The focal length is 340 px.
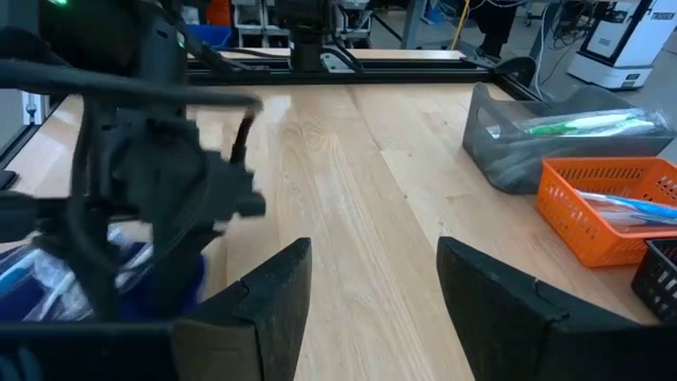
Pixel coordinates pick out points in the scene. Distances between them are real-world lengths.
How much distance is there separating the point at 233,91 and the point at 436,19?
3843 mm

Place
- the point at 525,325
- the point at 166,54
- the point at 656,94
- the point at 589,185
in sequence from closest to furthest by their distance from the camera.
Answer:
1. the point at 525,325
2. the point at 166,54
3. the point at 589,185
4. the point at 656,94

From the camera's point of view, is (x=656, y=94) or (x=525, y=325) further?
(x=656, y=94)

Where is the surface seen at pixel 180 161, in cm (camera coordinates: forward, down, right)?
(19.2, -1.7, -9.0)

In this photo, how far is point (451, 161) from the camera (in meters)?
0.441

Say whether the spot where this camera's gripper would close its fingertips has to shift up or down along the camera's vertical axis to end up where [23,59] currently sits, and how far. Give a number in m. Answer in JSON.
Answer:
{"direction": "up", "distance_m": 0.072}

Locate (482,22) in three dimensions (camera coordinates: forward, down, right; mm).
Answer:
(2747, -1370, 1155)

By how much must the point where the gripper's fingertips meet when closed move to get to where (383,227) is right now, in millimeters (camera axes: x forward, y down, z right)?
(231, 16, 32)

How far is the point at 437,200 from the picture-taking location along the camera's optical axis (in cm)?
37.9

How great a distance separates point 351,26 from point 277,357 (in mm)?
2252

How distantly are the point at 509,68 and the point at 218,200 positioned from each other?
0.645 m

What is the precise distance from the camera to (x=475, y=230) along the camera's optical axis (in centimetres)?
34.7

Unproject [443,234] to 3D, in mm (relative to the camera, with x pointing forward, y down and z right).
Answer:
(340, 42, 103)

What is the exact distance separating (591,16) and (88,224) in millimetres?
4001

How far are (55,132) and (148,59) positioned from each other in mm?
324

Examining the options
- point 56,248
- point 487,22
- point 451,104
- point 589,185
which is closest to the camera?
point 56,248

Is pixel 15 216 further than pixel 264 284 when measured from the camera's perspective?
Yes

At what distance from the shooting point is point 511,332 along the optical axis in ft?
0.222

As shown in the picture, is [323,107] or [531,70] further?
[531,70]

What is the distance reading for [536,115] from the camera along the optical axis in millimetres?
458

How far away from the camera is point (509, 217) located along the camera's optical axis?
367mm

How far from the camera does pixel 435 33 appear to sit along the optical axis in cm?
360.6

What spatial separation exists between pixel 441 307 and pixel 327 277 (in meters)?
0.096

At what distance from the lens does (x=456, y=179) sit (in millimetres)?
411

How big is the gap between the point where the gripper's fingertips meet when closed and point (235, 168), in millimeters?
119

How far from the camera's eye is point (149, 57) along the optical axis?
0.655 feet

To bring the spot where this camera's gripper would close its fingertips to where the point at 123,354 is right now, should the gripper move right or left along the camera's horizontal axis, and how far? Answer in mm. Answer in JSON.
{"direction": "left", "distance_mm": 33}
